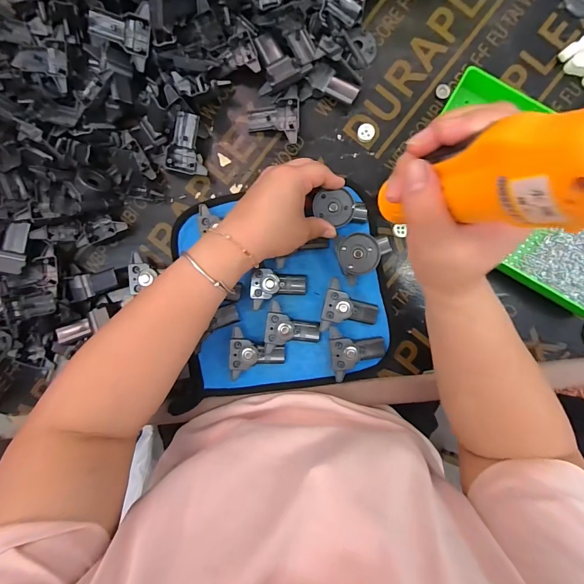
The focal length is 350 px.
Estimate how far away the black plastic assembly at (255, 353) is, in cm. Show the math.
Endpoints: (228, 353), (285, 353)
Actual span ≈ 6.1 cm
Span in pixels = 285 - 228 = 57 px
Depth = focal length × actual span / span in pixels = 350 × 6.1 / 57 = 37.5 cm
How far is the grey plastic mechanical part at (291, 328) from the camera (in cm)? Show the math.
Endpoints: (264, 334), (320, 334)
Actual span ≈ 6.0 cm
Span in pixels = 320 - 264 = 56 px
Depth = focal length × actual span / span in pixels = 350 × 6.0 / 56 = 37.5 cm
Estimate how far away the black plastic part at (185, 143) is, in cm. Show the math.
Endpoints: (185, 111), (185, 174)
Actual span ≈ 6.8 cm
Span in pixels = 174 - 111 = 63 px
Depth = focal length × actual span / span in pixels = 350 × 6.8 / 63 = 37.8 cm
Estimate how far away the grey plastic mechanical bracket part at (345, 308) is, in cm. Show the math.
Endpoints: (322, 308), (378, 308)
Actual span ≈ 5.9 cm
Span in pixels = 378 - 322 = 56 px
Depth = focal length × actual span / span in pixels = 350 × 5.9 / 56 = 36.9 cm
